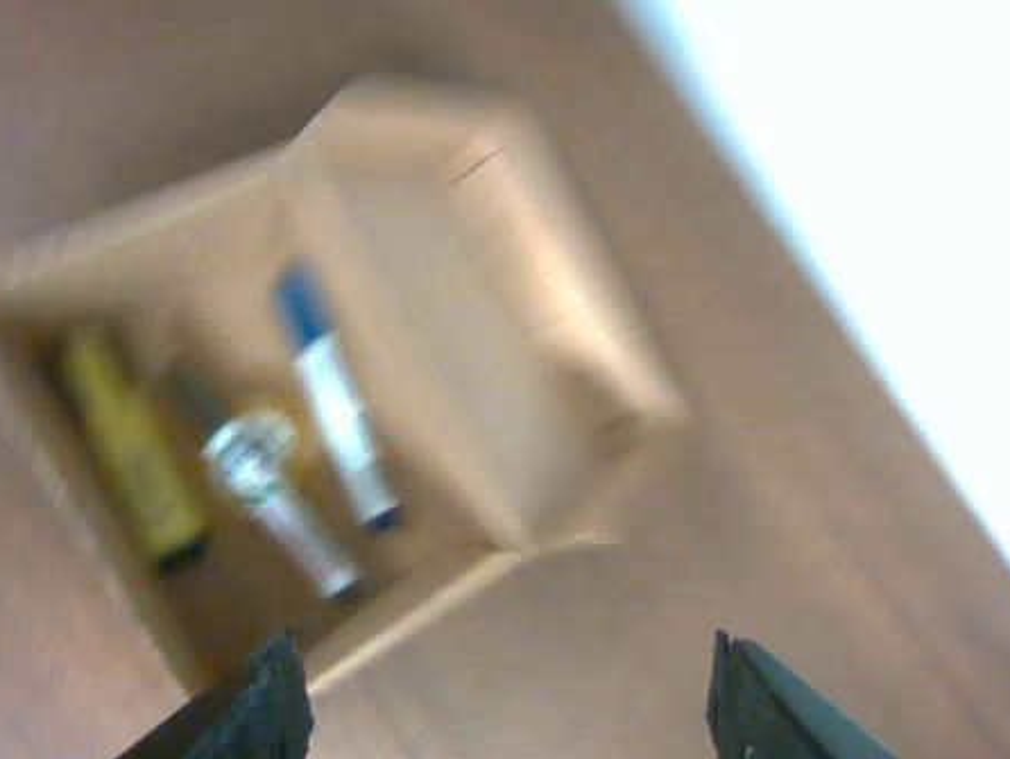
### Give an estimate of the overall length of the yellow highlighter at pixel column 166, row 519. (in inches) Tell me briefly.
Judging from the image, the yellow highlighter at pixel column 166, row 519 is about 4.7in long.

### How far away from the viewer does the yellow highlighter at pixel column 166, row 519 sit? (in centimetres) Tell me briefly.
Along the camera's viewing axis, the yellow highlighter at pixel column 166, row 519 is 33.6cm out.

